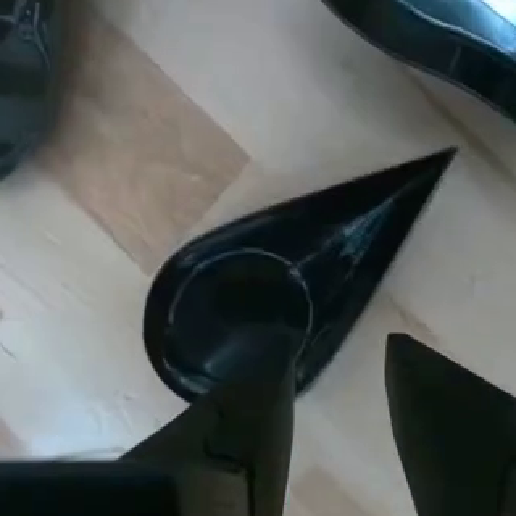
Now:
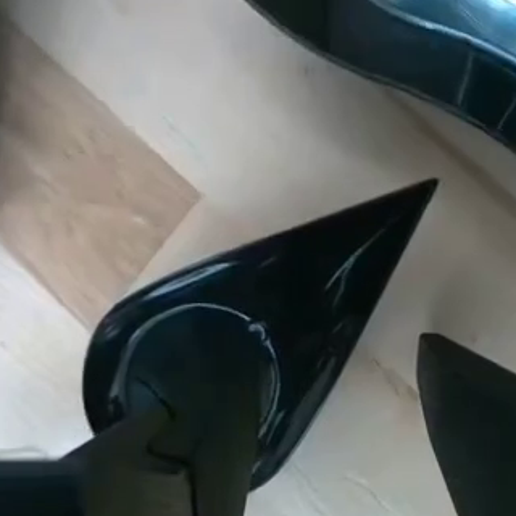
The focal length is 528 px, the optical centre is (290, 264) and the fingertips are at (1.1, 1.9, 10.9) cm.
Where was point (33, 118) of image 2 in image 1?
[105, 88]
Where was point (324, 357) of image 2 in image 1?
[349, 300]
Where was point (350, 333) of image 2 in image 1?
[369, 283]
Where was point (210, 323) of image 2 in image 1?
[258, 266]
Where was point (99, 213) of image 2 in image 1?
[160, 171]
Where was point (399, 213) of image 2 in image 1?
[416, 179]
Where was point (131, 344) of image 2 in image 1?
[187, 282]
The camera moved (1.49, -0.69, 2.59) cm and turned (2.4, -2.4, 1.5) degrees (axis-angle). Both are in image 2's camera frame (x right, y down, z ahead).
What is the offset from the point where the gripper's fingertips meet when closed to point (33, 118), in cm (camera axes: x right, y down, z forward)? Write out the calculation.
Match in image 1: (105, 88)
Lens distortion: small
Corrected for the turn = (105, 88) rotated by (-2.4, 2.4, -1.5) degrees = (128, 119)
Disparity in x = 128 − 33 = 95 px
Pixels from centre = 128 − 290 = -162 px
Depth = (focal length × move right − pixels from centre × move ahead) ÷ disparity = (528 × 1.49 − (-162) × 2.59) ÷ 95 = (786.72 − (-419.58)) ÷ 95 = 1206.3 ÷ 95 = 12.7 cm
Right of the camera = (x − centre x) × depth ÷ focal length = (33 − 290) × 12.7 ÷ 528 = -6.2 cm
Down from the camera = (y − centre y) × depth ÷ focal length = (118 − 264) × 12.7 ÷ 528 = -3.5 cm
Offset = (right, down, depth) − fingertips = (-6.2, -3.5, 12.7) − (1.1, 1.9, 10.9) = (-7.3, -5.4, 1.8) cm
Between the fingers? no
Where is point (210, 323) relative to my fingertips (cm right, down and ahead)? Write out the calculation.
Match in image 1: (258, 266)
Lens distortion: small
Corrected for the turn = (258, 266) rotated by (-2.4, 2.4, -1.5) degrees = (280, 289)
Disparity in x = 280 − 210 = 70 px
Pixels from centre = 280 − 290 = -10 px
Depth = (focal length × move right − pixels from centre × move ahead) ÷ disparity = (528 × 1.49 − (-10) × 2.59) ÷ 70 = (786.72 − (-25.9)) ÷ 70 = 812.62 ÷ 70 = 11.6 cm
Right of the camera = (x − centre x) × depth ÷ focal length = (210 − 290) × 11.6 ÷ 528 = -1.8 cm
Down from the camera = (y − centre y) × depth ÷ focal length = (323 − 264) × 11.6 ÷ 528 = 1.3 cm
Offset = (right, down, depth) − fingertips = (-1.8, 1.3, 11.6) − (1.1, 1.9, 10.9) = (-2.9, -0.6, 0.7) cm
Between the fingers? maybe
